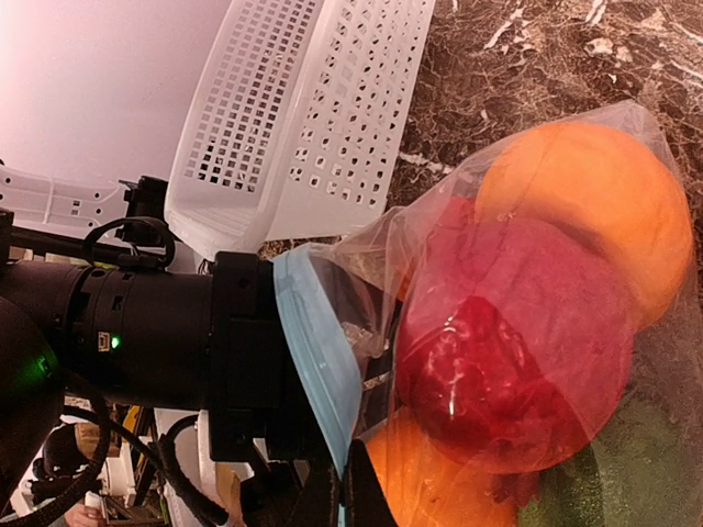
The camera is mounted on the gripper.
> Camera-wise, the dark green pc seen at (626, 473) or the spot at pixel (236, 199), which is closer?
dark green pc seen at (626, 473)
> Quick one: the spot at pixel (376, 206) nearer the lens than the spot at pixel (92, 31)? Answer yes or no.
yes
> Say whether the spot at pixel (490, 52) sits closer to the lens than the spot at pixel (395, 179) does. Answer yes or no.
yes
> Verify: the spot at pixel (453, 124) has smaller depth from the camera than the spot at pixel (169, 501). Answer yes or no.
yes
